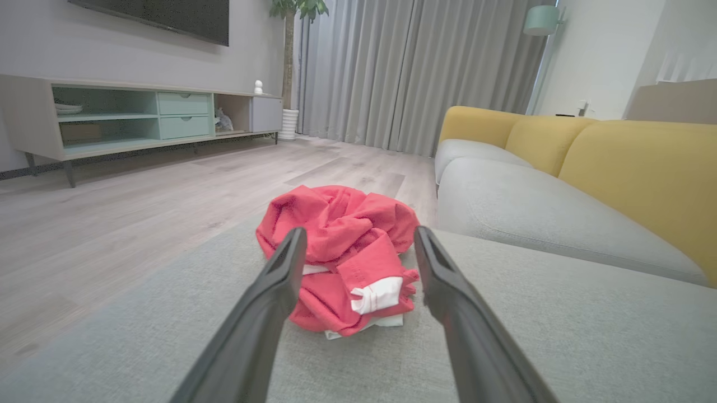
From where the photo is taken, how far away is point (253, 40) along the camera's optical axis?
2719 millimetres

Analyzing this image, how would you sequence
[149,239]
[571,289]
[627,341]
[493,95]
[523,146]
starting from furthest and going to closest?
[493,95] > [523,146] > [149,239] > [571,289] > [627,341]

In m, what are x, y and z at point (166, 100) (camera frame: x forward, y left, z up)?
(1.640, 1.181, 0.698)

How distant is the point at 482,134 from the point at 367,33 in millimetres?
1952

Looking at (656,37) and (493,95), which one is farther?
(493,95)

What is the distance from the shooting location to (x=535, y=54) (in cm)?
299.0

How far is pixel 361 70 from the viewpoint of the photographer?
3.48 meters

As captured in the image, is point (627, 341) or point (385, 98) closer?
point (627, 341)

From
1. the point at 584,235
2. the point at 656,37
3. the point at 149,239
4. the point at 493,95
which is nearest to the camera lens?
the point at 584,235

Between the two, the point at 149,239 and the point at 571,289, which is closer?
the point at 571,289

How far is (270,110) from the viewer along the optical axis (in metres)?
2.67

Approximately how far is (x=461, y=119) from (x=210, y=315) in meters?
2.86

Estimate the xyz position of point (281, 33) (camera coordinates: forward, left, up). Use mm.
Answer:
(3118, 894, 2090)

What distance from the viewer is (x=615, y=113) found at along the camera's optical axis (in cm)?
157.1

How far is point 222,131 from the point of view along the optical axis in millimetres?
2315

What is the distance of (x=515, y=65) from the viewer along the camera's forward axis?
3072 mm

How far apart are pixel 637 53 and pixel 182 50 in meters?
2.99

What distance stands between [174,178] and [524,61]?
3.64 m

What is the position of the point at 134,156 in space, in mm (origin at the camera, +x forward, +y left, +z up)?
(1886, 1583, 408)

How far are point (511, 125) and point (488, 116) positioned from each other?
228 mm

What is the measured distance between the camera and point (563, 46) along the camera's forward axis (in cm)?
247.5

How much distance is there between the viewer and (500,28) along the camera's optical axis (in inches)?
117.95

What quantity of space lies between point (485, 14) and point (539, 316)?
3.79m
